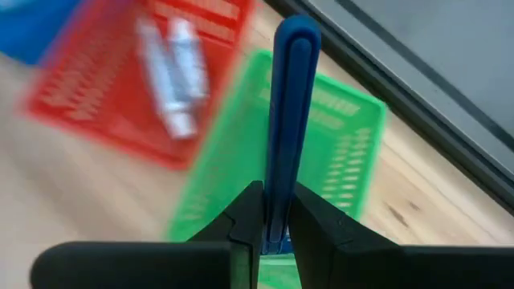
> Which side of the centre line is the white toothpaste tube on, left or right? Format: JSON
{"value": "left"}
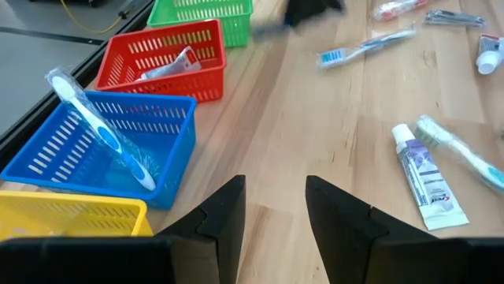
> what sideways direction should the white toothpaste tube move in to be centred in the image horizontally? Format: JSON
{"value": "left"}
